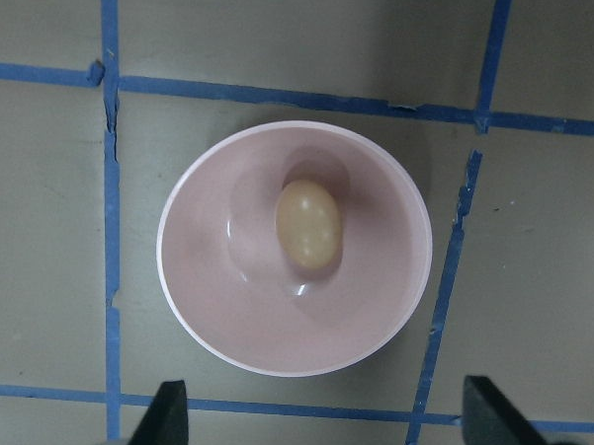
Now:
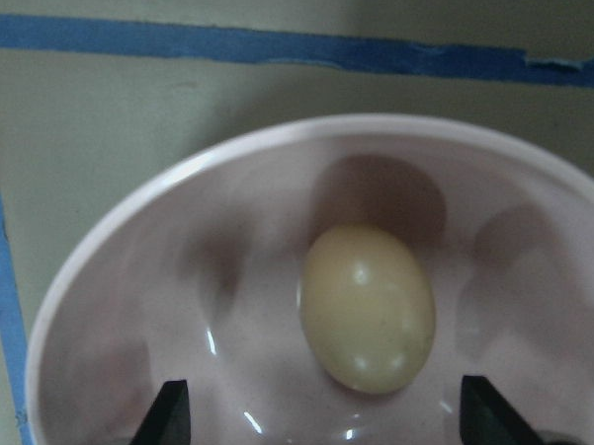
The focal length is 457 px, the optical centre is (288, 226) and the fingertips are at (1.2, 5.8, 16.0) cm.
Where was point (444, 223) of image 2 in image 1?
[351, 185]
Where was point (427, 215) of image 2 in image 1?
[342, 181]
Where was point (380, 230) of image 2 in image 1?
[316, 183]
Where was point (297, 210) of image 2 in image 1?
[276, 176]
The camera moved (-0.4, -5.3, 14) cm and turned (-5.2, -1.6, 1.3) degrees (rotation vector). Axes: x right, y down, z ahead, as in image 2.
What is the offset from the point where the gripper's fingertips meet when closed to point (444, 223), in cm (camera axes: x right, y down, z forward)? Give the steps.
Same point in image 1: (351, 185)
Lens distortion: small
Corrected for the turn = (351, 185) rotated by (5.2, 1.6, -1.3) degrees = (364, 141)
Parallax in y = 141 − 223 = -82 px
Pixels from centre = 141 − 226 = -85 px
Depth = (focal length × move down − pixels from centre × move ahead) ÷ parallax = (457 × (-5.3) − (-85) × 14) ÷ (-82) = (-2422.1 − (-1190)) ÷ (-82) = -1232.1 ÷ (-82) = 15.0 cm
Right of the camera = (x − centre x) × depth ÷ focal length = (444 − 288) × 15.0 ÷ 457 = 5.1 cm
Down from the camera = (y − centre y) × depth ÷ focal length = (223 − 226) × 15.0 ÷ 457 = -0.1 cm
From the fingertips = (right, down, depth) − fingertips = (5.1, -0.1, 15.0) − (1.2, 5.8, 16.0) = (3.9, -5.9, -1.0) cm
Between the fingers? no
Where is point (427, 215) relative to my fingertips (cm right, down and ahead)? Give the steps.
Same point in image 1: (342, 181)
Lens distortion: small
Corrected for the turn = (342, 181) rotated by (5.2, 1.6, -1.3) degrees = (354, 137)
Parallax in y = 137 − 215 = -78 px
Pixels from centre = 137 − 226 = -89 px
Depth = (focal length × move down − pixels from centre × move ahead) ÷ parallax = (457 × (-5.3) − (-89) × 14) ÷ (-78) = (-2422.1 − (-1246)) ÷ (-78) = -1176.1 ÷ (-78) = 15.1 cm
Right of the camera = (x − centre x) × depth ÷ focal length = (427 − 288) × 15.1 ÷ 457 = 4.6 cm
Down from the camera = (y − centre y) × depth ÷ focal length = (215 − 226) × 15.1 ÷ 457 = -0.4 cm
From the fingertips = (right, down, depth) − fingertips = (4.6, -0.4, 15.1) − (1.2, 5.8, 16.0) = (3.4, -6.2, -0.9) cm
Between the fingers? no
